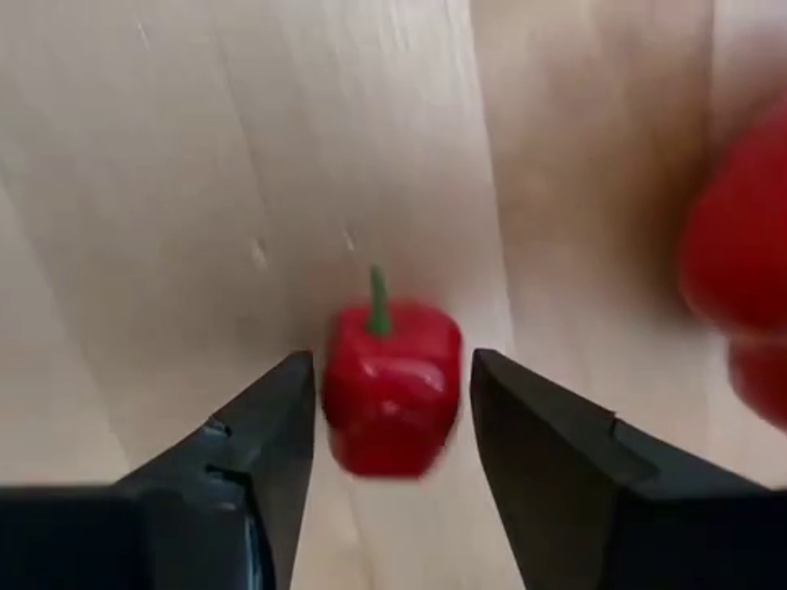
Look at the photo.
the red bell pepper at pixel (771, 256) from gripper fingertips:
3 in
